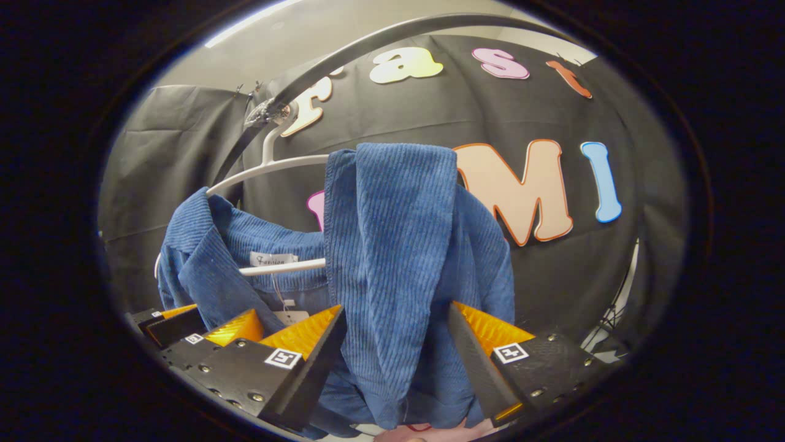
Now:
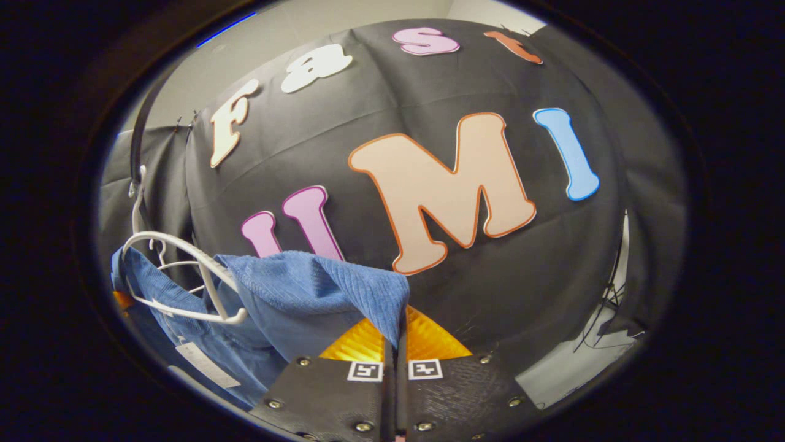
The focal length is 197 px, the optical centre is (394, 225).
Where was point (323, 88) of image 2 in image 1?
[416, 87]
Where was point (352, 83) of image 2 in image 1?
[444, 90]
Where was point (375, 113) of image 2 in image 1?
[465, 122]
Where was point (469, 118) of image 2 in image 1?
[536, 142]
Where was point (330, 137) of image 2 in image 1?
[424, 133]
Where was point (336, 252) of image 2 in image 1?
hidden
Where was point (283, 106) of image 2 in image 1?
[373, 94]
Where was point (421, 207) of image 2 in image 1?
[495, 207]
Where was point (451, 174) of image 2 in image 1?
[520, 185]
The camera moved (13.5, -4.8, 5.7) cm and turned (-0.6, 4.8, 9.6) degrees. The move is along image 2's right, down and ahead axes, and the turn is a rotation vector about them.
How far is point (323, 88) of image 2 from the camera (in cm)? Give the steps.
Same point in image 1: (416, 87)
Lens distortion: too large to triangulate
Estimated depth ≈ 36.7 cm
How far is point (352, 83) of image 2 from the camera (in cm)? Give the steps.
Same point in image 1: (444, 90)
Lens distortion: too large to triangulate
Estimated depth ≈ 35.9 cm
